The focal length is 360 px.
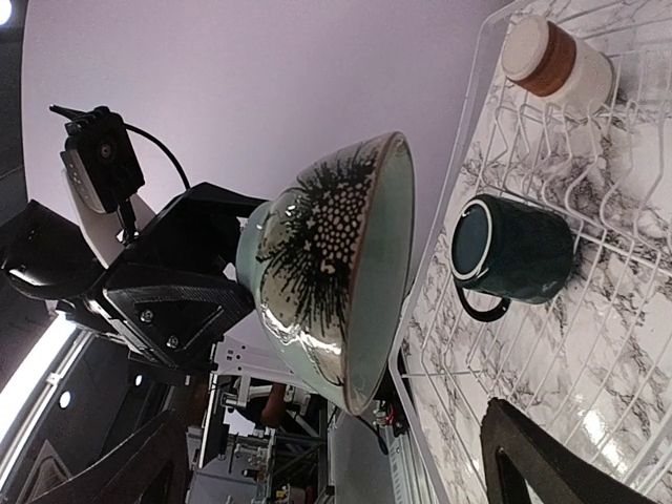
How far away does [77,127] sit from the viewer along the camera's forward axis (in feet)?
0.474

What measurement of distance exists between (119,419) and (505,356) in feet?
16.749

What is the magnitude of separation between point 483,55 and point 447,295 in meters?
0.422

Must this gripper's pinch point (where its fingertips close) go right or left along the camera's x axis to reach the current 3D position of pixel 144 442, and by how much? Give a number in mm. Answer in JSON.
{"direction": "left", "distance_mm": 46}

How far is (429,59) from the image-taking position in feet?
1.798

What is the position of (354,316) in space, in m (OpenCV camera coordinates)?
(0.007, 0.019, 0.099)

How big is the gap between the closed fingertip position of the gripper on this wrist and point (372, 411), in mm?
677

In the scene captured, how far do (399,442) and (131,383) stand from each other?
5076 mm

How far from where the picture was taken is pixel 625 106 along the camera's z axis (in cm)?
23.2

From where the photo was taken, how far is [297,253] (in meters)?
0.111

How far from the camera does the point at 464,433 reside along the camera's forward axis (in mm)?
391

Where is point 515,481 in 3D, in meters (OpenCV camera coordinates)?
(0.052, 0.064, 0.076)

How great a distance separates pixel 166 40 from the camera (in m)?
0.529

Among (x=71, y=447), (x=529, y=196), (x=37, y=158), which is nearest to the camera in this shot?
(x=529, y=196)

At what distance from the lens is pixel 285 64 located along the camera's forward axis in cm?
55.9

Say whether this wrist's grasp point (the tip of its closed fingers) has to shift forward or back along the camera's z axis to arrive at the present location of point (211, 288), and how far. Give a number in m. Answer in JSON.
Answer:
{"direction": "forward", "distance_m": 0.057}

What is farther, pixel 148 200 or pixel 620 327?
pixel 148 200

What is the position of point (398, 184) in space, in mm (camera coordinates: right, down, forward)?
(32, -29, 160)

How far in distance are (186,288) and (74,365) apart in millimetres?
801

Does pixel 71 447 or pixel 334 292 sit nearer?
pixel 334 292

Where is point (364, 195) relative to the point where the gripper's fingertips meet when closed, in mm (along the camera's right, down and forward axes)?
(9, -67, 9)

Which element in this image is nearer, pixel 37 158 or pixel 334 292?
pixel 334 292

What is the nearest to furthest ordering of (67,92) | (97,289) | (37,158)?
(97,289)
(67,92)
(37,158)

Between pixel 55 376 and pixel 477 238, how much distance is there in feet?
2.852

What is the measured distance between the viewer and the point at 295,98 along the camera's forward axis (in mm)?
585

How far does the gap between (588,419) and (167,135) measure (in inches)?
28.94

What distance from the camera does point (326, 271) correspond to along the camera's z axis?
0.338 ft
